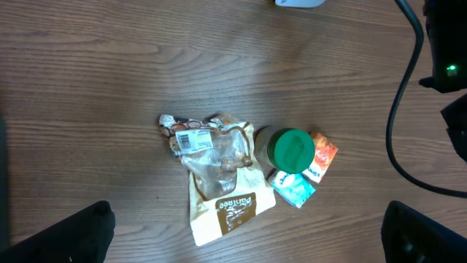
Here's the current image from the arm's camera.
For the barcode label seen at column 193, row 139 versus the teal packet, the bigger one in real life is the teal packet.
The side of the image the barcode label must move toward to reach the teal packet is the right.
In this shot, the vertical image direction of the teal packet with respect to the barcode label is down.
